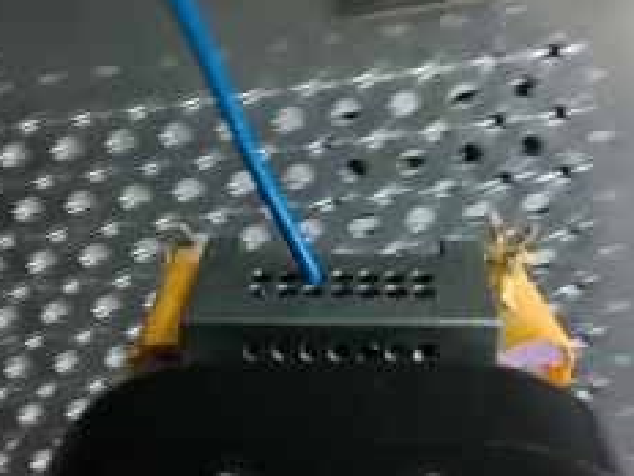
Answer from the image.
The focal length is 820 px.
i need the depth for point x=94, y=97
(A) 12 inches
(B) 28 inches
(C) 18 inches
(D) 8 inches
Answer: (A)
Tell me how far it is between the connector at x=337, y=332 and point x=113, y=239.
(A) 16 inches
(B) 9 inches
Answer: (B)
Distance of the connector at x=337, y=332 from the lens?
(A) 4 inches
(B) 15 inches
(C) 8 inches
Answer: (A)
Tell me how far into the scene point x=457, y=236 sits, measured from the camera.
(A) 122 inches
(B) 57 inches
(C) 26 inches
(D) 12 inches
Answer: (D)
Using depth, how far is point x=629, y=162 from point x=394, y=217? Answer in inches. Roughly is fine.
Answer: 3 inches
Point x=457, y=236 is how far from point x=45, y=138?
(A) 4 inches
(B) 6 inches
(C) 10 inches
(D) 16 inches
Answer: (B)
